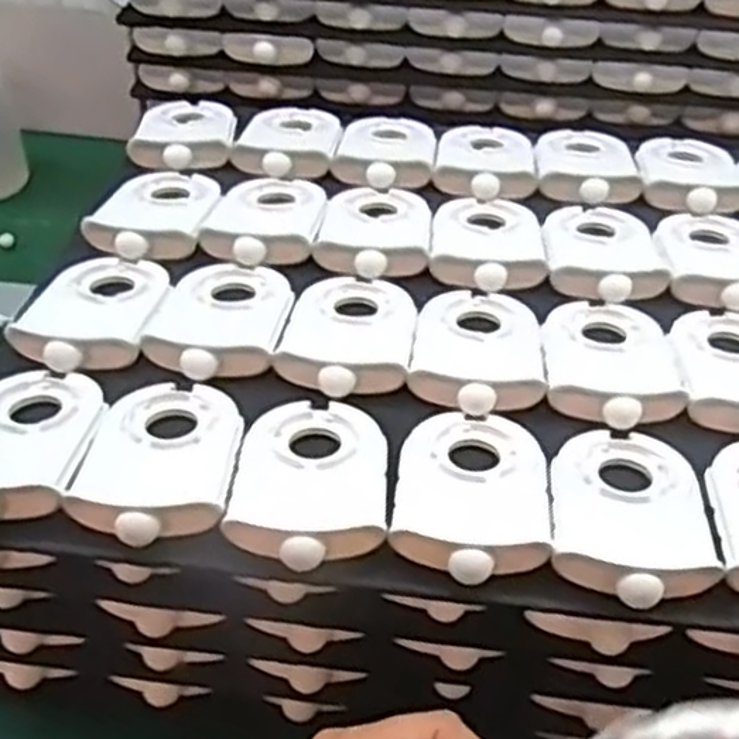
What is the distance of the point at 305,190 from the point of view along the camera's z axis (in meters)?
0.564

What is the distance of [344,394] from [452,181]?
195mm

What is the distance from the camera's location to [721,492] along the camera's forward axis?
1.268 feet

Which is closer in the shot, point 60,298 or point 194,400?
point 194,400

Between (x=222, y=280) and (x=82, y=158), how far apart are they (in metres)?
0.380

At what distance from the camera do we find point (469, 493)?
38.3 centimetres

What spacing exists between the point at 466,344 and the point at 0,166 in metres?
0.500

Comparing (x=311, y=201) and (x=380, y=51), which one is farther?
(x=380, y=51)

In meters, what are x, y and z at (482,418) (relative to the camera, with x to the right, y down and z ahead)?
(0.048, 0.021, 0.420)

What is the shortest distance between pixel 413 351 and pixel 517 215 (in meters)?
0.141

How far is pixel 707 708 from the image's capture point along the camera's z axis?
0.228m

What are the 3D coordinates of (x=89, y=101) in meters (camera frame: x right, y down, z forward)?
(-0.227, -0.218, 0.812)

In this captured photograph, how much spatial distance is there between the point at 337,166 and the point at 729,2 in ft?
0.827

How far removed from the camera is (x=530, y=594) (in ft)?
1.181

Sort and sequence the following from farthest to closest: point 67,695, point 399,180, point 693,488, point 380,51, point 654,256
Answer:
1. point 380,51
2. point 399,180
3. point 654,256
4. point 67,695
5. point 693,488

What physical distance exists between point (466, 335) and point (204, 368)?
121 millimetres

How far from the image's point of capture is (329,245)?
0.511 meters

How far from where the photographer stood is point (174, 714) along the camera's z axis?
1.421ft

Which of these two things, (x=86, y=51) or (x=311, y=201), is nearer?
(x=311, y=201)

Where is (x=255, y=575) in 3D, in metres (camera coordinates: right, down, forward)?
(-0.042, 0.076, 0.368)

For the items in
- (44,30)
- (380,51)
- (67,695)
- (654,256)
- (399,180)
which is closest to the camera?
(67,695)

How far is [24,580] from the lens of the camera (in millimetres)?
398

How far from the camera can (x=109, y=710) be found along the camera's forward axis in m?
0.432
